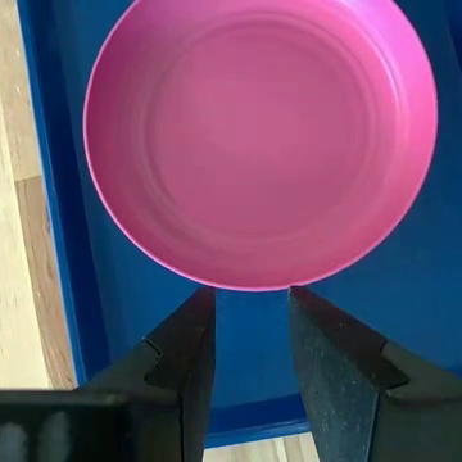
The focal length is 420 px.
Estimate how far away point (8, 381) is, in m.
0.341
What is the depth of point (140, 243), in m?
0.303
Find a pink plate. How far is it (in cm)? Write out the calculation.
Position in the image: (262, 102)
Endpoints: (86, 145), (434, 145)
Apparent size = 434 - 86 = 348 px
True size ~ 25.3 cm
Distance from the camera = focal length * true size / apparent size = 420 * 25.3 / 348 = 30.5 cm
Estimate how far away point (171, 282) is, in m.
0.335
